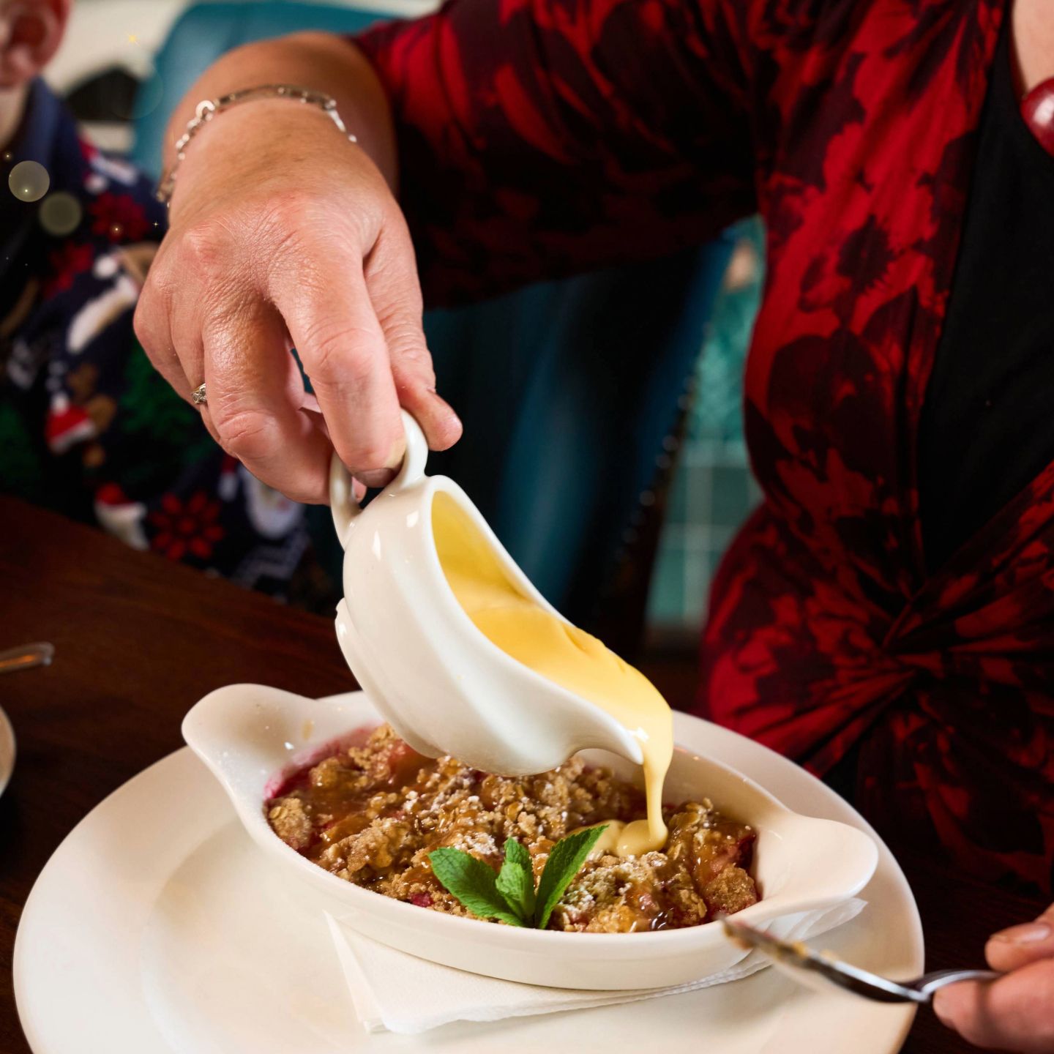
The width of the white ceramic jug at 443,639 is 59 mm.
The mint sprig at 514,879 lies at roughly 480 mm from the camera.
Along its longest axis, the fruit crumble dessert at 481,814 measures 151 mm.
